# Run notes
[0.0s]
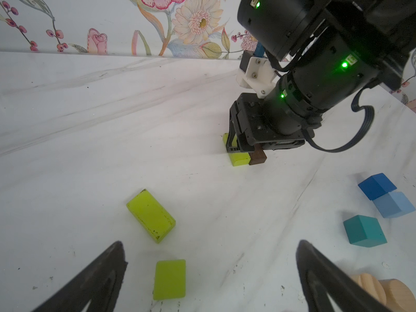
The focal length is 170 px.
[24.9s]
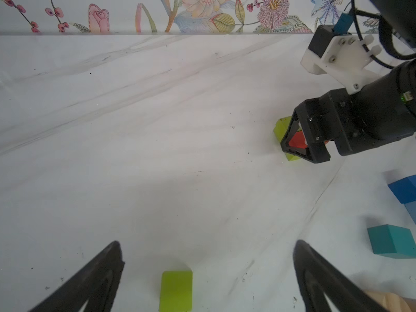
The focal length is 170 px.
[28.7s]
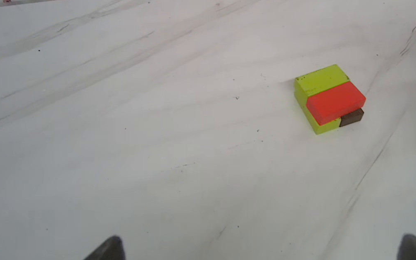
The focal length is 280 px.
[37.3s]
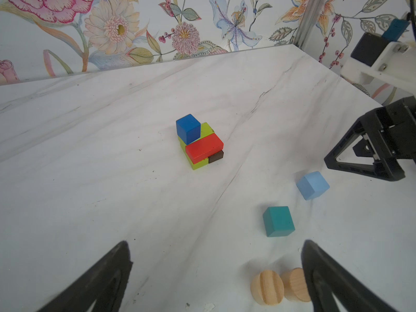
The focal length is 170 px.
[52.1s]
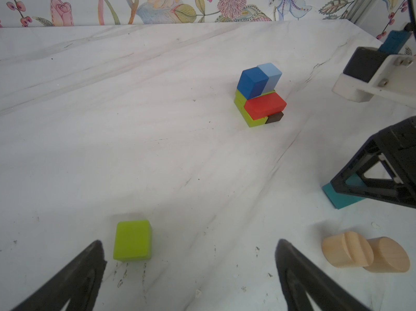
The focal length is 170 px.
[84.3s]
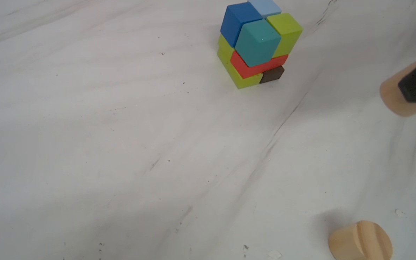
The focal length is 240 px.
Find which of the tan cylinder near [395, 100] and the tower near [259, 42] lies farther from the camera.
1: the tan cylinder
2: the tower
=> 2: the tower
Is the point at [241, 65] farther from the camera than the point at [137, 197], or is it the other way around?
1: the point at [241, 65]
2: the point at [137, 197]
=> 1: the point at [241, 65]
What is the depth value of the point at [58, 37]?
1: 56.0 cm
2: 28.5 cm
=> 2: 28.5 cm
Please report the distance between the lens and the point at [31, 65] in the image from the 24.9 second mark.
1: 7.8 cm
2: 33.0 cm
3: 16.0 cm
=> 2: 33.0 cm
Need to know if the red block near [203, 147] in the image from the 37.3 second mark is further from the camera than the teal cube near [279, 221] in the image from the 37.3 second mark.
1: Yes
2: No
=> 1: Yes
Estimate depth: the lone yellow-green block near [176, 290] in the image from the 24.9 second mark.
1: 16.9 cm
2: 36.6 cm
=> 1: 16.9 cm
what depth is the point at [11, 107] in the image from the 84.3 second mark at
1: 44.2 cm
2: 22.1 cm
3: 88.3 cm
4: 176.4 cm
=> 2: 22.1 cm
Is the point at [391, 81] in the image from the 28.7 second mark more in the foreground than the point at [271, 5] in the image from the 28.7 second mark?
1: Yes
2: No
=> 1: Yes
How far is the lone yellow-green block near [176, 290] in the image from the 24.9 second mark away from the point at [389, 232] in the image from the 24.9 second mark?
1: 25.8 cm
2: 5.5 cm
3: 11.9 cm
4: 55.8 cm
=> 1: 25.8 cm
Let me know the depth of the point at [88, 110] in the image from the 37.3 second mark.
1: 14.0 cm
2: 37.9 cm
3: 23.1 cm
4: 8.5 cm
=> 2: 37.9 cm
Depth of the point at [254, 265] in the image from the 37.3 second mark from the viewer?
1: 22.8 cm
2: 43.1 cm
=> 1: 22.8 cm
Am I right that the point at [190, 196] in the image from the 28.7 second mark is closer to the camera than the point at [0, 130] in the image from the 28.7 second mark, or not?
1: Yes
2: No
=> 1: Yes
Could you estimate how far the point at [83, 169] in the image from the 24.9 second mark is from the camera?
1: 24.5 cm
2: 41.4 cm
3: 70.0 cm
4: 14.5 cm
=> 1: 24.5 cm
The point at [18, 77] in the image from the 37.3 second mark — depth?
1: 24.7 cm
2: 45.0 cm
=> 2: 45.0 cm
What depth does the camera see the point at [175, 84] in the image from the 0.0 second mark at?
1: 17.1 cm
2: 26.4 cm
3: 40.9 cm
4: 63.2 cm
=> 3: 40.9 cm
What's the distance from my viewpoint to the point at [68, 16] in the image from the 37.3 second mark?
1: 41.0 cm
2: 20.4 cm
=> 1: 41.0 cm
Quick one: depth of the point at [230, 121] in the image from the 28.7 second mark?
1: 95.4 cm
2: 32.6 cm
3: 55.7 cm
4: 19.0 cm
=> 2: 32.6 cm
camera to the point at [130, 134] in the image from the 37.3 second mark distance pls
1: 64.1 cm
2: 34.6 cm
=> 2: 34.6 cm
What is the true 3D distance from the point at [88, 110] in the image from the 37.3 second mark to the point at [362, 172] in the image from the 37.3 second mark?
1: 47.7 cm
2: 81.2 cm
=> 1: 47.7 cm
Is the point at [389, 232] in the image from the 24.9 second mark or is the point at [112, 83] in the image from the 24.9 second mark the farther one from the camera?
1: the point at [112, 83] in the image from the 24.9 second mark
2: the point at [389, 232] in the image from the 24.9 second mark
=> 1: the point at [112, 83] in the image from the 24.9 second mark
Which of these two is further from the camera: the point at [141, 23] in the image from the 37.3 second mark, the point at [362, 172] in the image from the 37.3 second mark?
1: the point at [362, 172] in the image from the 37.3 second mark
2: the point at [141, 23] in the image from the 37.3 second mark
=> 2: the point at [141, 23] in the image from the 37.3 second mark
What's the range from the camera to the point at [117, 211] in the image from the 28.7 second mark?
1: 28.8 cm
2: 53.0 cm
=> 1: 28.8 cm
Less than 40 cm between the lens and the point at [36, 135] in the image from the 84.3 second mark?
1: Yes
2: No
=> 1: Yes
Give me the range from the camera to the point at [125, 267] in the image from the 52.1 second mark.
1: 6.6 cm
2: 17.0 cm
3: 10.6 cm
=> 2: 17.0 cm
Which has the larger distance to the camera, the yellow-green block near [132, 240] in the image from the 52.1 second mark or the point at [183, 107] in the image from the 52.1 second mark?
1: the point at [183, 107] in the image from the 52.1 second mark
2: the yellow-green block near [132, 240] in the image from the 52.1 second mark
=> 1: the point at [183, 107] in the image from the 52.1 second mark
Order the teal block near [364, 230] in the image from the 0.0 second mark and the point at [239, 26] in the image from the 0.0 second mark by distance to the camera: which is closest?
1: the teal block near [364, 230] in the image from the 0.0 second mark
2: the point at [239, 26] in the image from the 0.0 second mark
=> 1: the teal block near [364, 230] in the image from the 0.0 second mark
